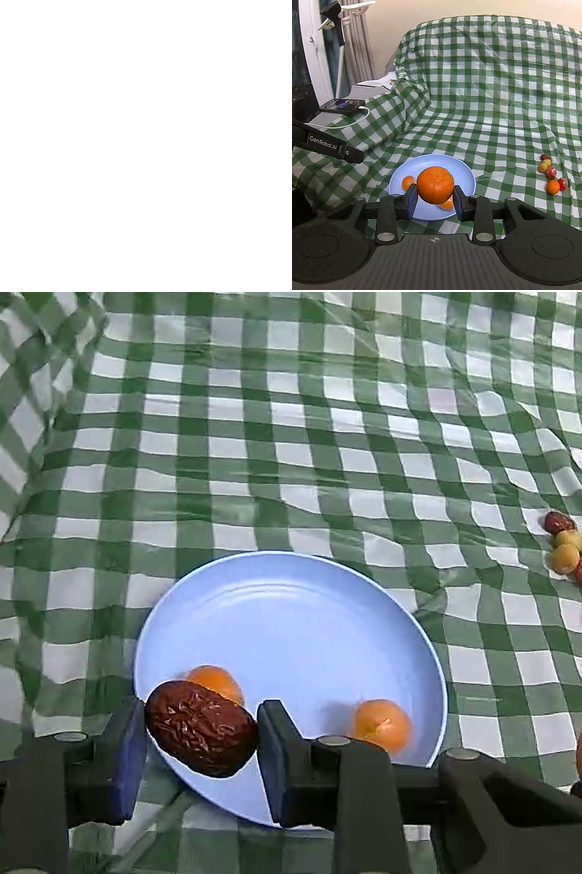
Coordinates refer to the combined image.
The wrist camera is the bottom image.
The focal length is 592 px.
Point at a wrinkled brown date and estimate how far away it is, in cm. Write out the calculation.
Pixel: (201, 739)
Edges: (180, 763), (218, 693)
Size in pixels = √((218 - 180)² + (763 - 693)²) = 80 px
Actual size ≈ 1.9 cm
Distance from the camera = focal length × actual size / size in pixels = 592 × 1.9 / 80 = 14.1 cm
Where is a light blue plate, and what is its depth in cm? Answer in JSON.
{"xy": [302, 612], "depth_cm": 41.3}
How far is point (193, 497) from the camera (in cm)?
47.7
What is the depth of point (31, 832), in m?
0.070
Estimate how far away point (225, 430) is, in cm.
54.8
